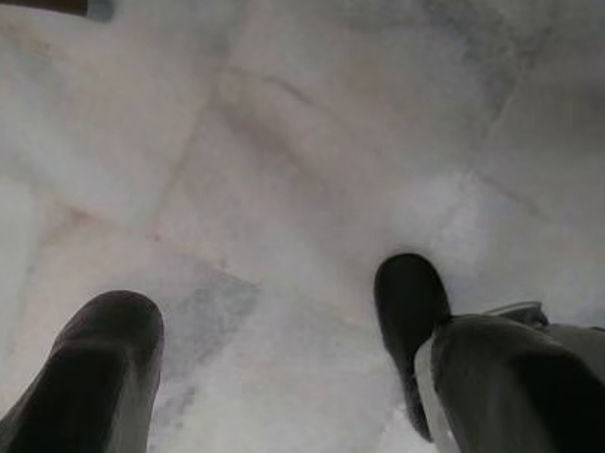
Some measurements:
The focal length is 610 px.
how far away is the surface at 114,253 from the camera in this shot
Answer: 0.663 m
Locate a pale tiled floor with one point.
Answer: 257,132
